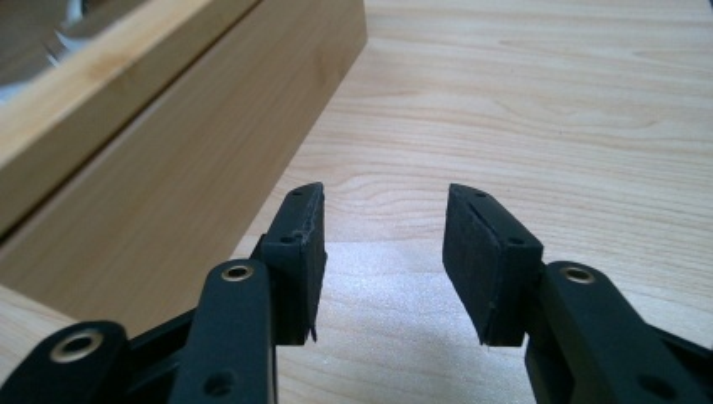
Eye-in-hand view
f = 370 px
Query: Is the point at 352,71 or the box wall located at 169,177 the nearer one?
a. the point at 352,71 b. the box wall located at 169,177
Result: b
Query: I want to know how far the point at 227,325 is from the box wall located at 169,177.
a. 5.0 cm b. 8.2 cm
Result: b
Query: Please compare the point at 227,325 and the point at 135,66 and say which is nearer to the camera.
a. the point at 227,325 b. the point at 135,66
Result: a
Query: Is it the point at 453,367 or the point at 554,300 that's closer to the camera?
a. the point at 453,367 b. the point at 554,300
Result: b
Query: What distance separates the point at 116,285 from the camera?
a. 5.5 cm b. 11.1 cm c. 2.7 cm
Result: b
